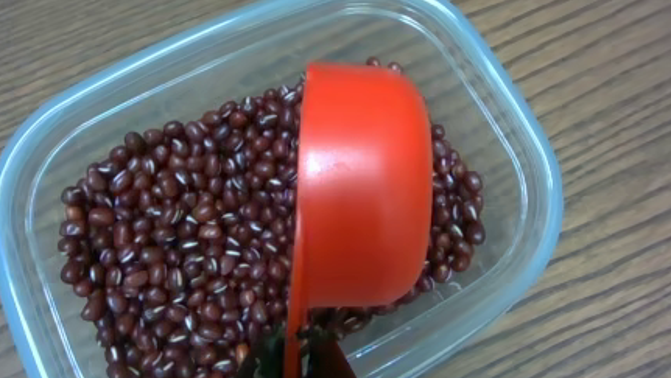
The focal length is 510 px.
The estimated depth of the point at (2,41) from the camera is 23 centimetres.
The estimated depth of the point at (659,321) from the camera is 21 centimetres.
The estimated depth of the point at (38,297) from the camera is 13 centimetres.
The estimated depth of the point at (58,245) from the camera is 15 centimetres.
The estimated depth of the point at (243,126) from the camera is 18 centimetres.
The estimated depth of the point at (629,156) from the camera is 23 centimetres.
